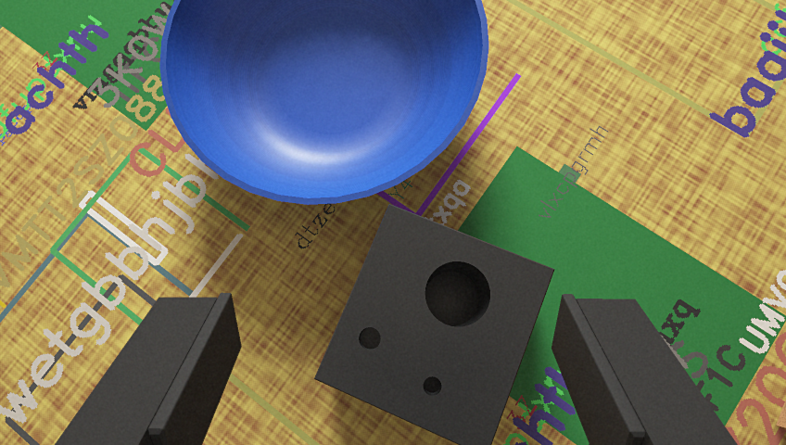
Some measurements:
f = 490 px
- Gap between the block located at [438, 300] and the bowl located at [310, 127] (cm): 0.8
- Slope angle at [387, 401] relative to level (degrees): 0
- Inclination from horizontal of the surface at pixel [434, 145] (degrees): 58
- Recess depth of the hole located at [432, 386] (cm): 0.9
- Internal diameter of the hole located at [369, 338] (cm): 0.9
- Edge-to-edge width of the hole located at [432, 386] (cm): 0.7
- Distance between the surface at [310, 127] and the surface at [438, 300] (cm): 11.5
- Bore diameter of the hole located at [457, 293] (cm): 2.7
